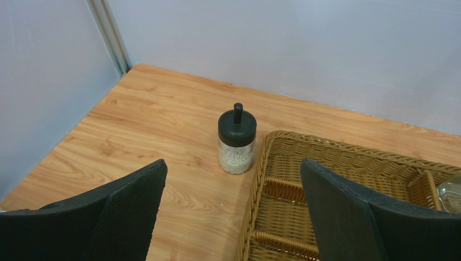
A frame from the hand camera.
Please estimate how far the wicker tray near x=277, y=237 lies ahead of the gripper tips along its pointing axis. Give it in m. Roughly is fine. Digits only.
0.01

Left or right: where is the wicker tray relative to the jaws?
right

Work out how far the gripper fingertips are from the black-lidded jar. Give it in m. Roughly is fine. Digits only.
0.22

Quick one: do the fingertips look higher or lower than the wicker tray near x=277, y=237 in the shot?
higher

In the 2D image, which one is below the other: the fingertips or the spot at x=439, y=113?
the fingertips

